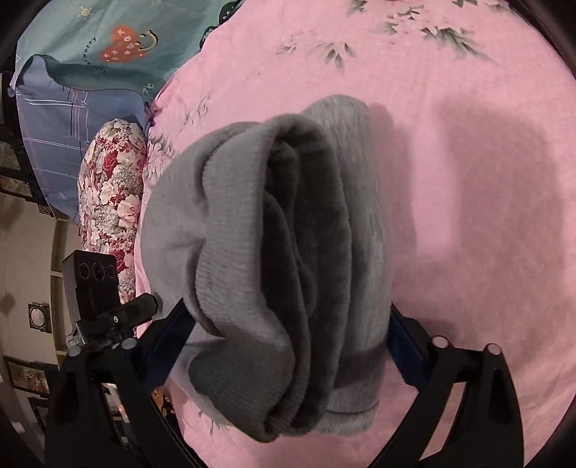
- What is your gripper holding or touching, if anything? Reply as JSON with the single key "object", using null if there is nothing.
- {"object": "folded grey fabric"}
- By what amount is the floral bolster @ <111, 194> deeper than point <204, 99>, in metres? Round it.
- The floral bolster @ <111, 194> is 0.15 m farther back.
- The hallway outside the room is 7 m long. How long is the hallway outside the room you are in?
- The hallway is 7 m long.
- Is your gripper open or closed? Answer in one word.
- Open
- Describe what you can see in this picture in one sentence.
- A folded piece of grey fabric lies on a pink sheet with a leafy print, with the gripper's fingers on either side of it and patterned fabrics, including a red and white floral one, at the left.
